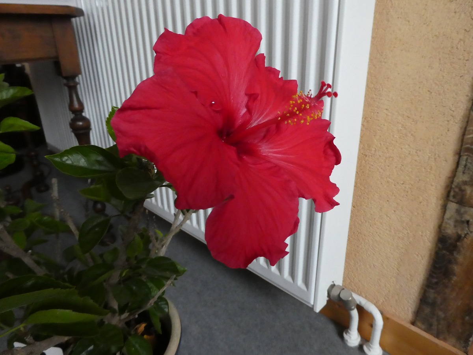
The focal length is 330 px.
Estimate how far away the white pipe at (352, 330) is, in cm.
65.2
